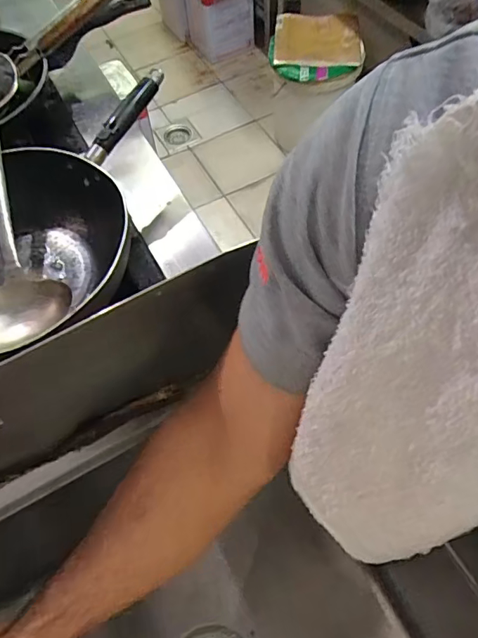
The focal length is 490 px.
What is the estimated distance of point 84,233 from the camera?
2.011 ft

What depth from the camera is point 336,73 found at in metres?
1.505

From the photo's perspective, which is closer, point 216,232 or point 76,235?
point 76,235

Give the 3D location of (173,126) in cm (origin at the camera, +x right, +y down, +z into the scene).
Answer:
(-26.8, -79.5, 195.7)

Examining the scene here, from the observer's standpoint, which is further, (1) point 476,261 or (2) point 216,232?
(2) point 216,232

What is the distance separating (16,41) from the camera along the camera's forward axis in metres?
0.738

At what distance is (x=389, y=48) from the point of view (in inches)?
57.73

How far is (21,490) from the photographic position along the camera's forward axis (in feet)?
1.496

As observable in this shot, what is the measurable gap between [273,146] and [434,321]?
6.008 feet

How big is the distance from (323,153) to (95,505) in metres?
0.566

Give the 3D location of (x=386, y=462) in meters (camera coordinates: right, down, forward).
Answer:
(0.067, 0.064, 0.228)

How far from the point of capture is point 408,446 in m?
0.212

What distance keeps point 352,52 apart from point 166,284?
1.537m

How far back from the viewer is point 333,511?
0.284 metres

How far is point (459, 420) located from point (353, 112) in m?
0.136

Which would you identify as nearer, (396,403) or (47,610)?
(396,403)

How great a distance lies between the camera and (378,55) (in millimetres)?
1480

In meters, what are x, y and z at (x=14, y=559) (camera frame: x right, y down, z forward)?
(-0.274, 0.292, 0.615)

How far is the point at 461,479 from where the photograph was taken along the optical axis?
0.657 ft

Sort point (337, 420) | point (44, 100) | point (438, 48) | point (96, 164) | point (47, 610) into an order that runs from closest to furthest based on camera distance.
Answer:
point (438, 48) < point (337, 420) < point (47, 610) < point (96, 164) < point (44, 100)

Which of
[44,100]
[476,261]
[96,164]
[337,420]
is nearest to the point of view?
[476,261]

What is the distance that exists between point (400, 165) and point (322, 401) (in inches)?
4.82

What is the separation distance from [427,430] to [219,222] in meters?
1.557
